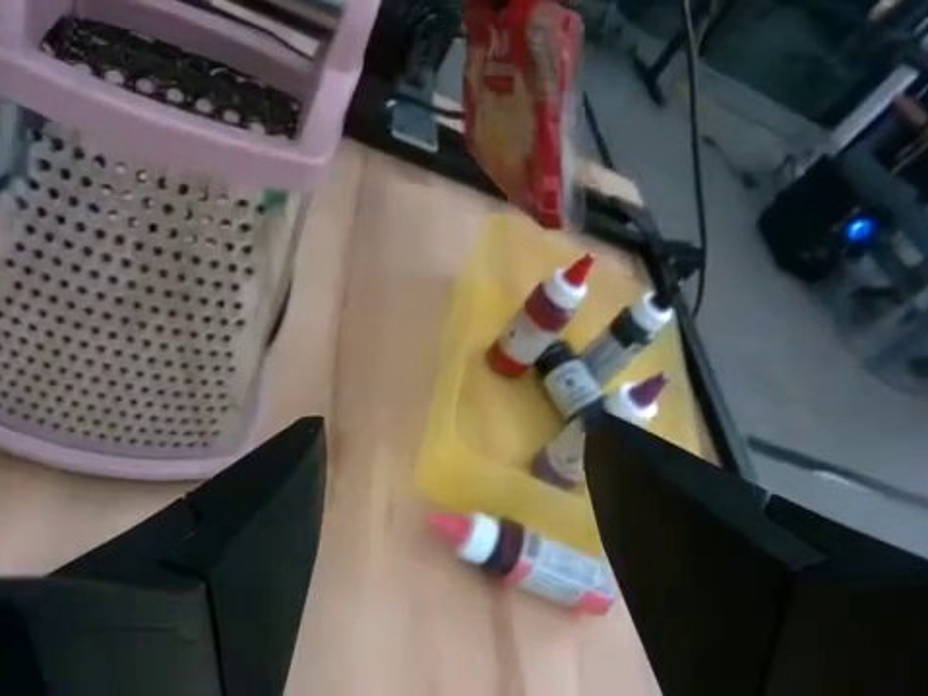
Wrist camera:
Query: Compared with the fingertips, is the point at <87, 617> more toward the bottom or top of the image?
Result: bottom
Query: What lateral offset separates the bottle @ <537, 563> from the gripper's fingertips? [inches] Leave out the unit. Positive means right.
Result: +2.4
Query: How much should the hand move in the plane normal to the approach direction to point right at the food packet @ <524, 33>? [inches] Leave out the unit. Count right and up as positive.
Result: (+2.0, +3.6)
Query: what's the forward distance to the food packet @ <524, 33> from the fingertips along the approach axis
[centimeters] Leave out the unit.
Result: 29.0
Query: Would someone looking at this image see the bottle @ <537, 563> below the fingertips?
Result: yes
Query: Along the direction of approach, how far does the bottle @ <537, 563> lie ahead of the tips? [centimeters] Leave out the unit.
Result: 19.9
